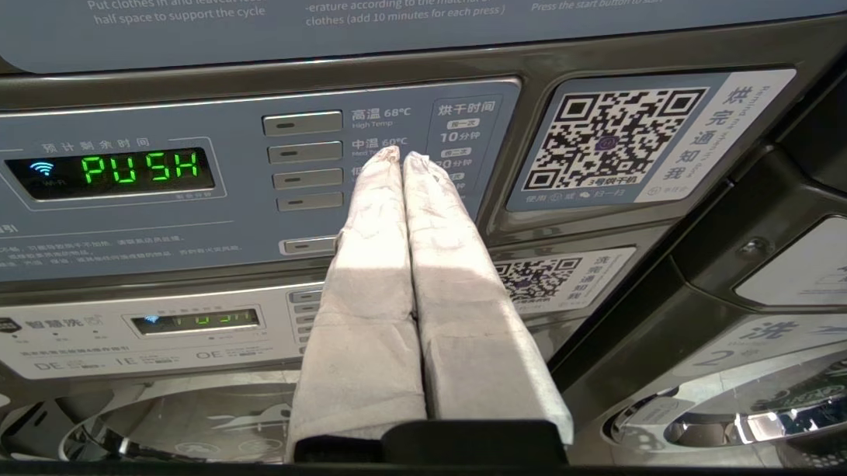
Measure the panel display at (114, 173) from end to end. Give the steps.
Real size ≈ 7.0 cm
Opposite edges: (17, 180), (210, 167)
Apparent size = √((210 - 17)² + (180 - 167)²) = 193 px
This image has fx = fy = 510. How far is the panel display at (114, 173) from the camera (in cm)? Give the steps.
Distance = focal length × real size / apparent size = 510 × 7.0 / 193 = 18.5 cm
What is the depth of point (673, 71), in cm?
19.3
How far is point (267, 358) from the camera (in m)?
0.358
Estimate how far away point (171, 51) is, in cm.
15.3
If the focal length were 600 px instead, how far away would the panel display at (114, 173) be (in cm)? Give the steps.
Distance = focal length × real size / apparent size = 600 × 7.0 / 193 = 21.8 cm
